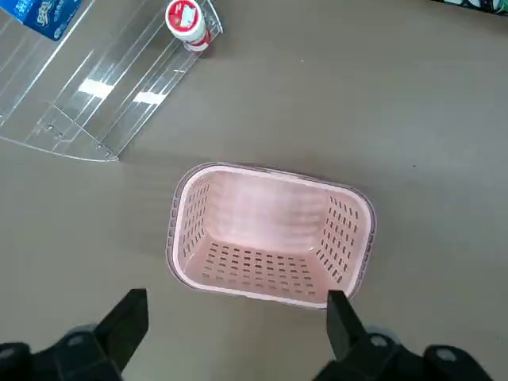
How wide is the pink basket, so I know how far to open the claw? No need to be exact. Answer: 200 mm
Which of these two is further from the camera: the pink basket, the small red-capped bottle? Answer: the pink basket
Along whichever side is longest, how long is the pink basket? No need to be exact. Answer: 299 mm
